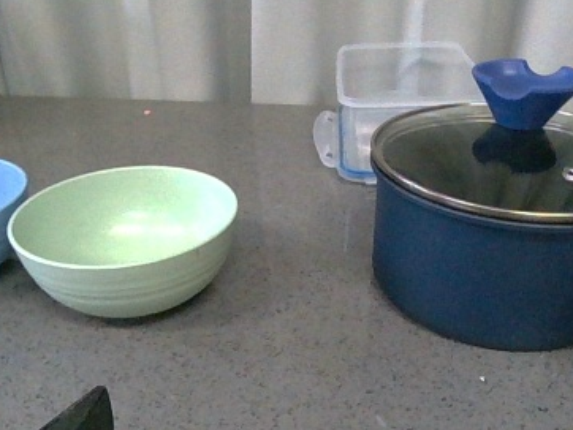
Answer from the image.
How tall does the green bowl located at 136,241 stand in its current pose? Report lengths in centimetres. I'd say 5.7 centimetres.
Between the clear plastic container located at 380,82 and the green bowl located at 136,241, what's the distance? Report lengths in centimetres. That's roughly 39.7 centimetres.
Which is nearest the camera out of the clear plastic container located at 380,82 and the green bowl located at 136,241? The green bowl is closer to the camera.
